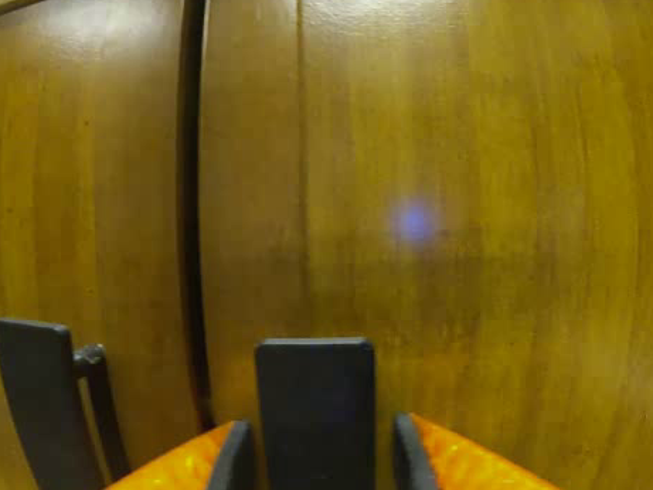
| the surface at column 252, row 371 z-depth (mm) | 143 |
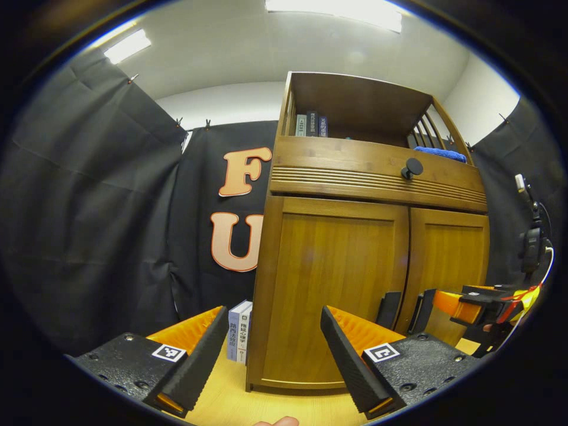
| the surface at column 348, row 323 z-depth (mm) | 109 |
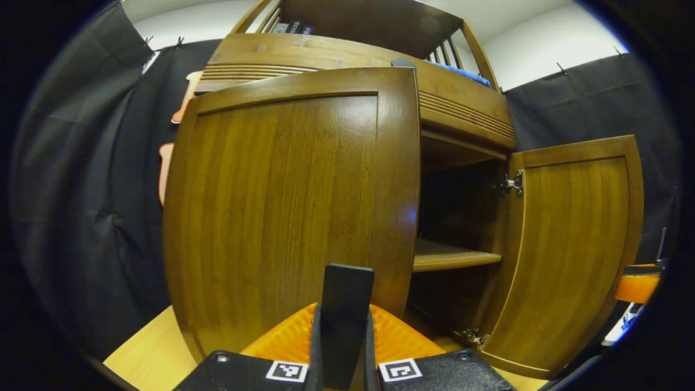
| the surface at column 281, row 37 z-depth (mm) | 250 |
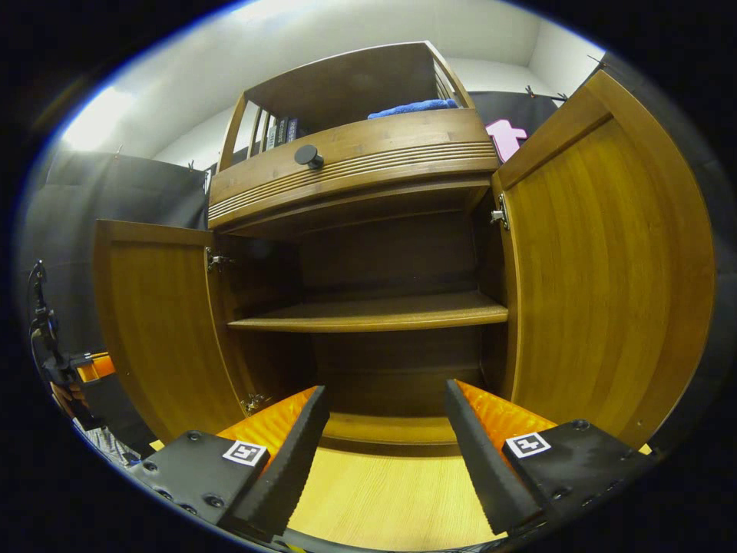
| the surface at column 466, row 181 z-depth (mm) | 322 |
